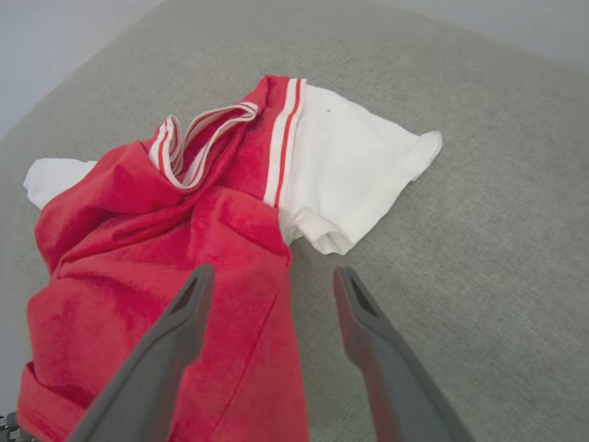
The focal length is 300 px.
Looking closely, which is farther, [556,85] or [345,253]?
[556,85]

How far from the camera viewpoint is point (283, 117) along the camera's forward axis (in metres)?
0.237

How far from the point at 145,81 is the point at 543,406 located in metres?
0.418

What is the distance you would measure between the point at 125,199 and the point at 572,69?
0.356 m

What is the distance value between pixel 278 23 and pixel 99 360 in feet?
1.165

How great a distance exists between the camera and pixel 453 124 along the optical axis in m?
0.234

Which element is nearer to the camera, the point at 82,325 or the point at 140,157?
the point at 82,325

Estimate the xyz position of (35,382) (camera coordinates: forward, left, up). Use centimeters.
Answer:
(14.2, 13.2, -8.2)

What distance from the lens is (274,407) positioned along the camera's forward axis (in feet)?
0.461

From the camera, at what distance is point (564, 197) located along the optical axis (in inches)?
7.79

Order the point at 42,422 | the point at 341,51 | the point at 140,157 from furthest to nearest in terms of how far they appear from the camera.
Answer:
the point at 341,51, the point at 140,157, the point at 42,422

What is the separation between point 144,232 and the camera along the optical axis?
18.4 cm

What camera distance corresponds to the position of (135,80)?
13.10 inches

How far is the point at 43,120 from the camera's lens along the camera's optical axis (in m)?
0.344

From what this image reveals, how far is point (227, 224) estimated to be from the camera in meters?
0.181

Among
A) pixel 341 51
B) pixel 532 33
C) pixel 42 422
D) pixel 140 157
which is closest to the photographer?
pixel 42 422

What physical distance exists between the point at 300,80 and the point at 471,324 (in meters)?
0.212

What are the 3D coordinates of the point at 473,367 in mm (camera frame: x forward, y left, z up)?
(166, -93, -77)

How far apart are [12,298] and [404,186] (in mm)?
356

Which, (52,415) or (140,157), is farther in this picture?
(140,157)

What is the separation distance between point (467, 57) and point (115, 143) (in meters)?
0.334

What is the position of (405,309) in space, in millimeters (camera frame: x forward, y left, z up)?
(182, -64, -51)

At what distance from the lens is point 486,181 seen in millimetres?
209
